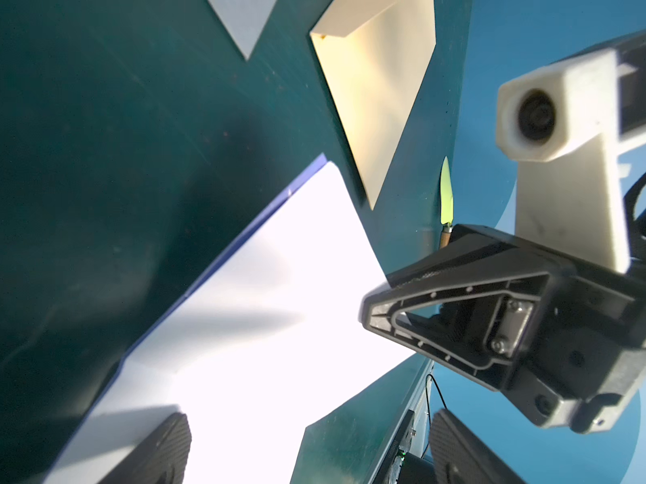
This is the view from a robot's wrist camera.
Q1. Who's closer to the camera, the spot at pixel 64,361 or the spot at pixel 437,23?
Options: the spot at pixel 64,361 | the spot at pixel 437,23
A1. the spot at pixel 64,361

Q2. Does the camera see the spot at pixel 149,110 at a greater distance than the spot at pixel 600,132?
Options: Yes | No
A2. No

Q3. Say the depth of the spot at pixel 398,274.
Options: 451 mm | 257 mm | 146 mm
A3. 146 mm

Q4. what is distance of the spot at pixel 318,192 to the camera
Options: 112 mm | 220 mm
A4. 112 mm

Q5. The spot at pixel 158,135 — depth?
Options: 75 mm | 157 mm | 109 mm
A5. 75 mm

